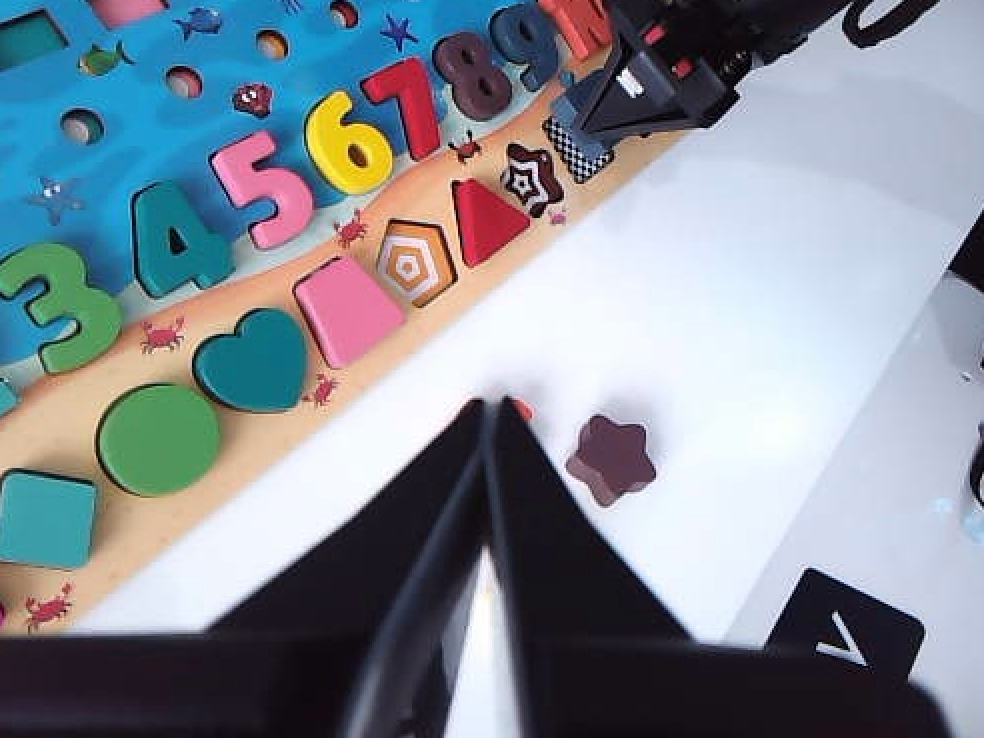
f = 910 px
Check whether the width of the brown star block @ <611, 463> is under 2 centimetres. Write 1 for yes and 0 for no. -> 0
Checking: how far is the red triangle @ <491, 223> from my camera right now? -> Approximately 40.3 centimetres.
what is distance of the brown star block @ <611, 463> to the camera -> Approximately 36.6 centimetres.
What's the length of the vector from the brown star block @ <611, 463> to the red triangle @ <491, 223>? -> Approximately 11.7 centimetres.
